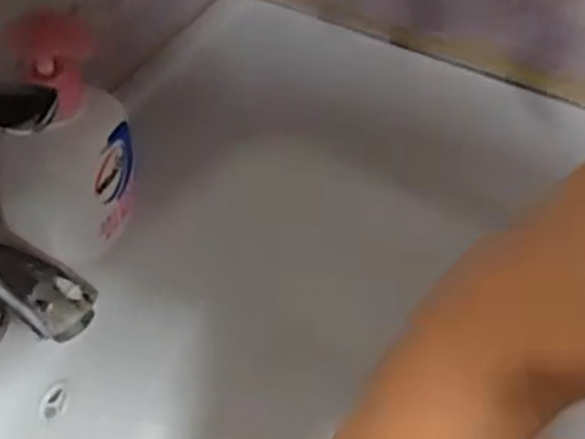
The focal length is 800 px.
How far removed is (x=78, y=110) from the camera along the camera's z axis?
46.5 cm

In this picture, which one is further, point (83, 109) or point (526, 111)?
point (526, 111)

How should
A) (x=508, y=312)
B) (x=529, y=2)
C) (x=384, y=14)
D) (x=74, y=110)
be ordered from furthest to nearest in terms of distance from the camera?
(x=384, y=14) → (x=529, y=2) → (x=74, y=110) → (x=508, y=312)

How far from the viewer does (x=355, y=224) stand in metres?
0.594

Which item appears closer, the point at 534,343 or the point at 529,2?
the point at 534,343

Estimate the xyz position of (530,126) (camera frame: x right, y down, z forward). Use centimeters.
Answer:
(18.7, -7.4, 66.2)

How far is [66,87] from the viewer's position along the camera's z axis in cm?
44.7

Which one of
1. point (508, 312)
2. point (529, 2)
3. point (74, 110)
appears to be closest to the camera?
point (508, 312)

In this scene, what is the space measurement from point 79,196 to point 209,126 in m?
0.234

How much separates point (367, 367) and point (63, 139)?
34.0 cm

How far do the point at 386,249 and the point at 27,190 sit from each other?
27.2 cm

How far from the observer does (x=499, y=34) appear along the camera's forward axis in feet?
2.153

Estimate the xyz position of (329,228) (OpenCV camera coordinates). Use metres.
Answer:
(0.027, 0.006, 0.600)

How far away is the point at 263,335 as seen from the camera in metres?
0.669

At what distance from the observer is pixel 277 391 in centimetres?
68.7

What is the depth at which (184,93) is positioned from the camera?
2.249 ft

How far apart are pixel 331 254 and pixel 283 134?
119mm

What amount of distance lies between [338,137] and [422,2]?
0.155m

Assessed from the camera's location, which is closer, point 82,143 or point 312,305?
point 82,143

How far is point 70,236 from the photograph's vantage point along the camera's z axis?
0.486 metres

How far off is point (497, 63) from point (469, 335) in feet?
1.414

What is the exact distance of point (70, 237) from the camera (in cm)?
48.7

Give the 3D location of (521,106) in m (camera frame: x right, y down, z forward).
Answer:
(0.182, -0.091, 0.668)
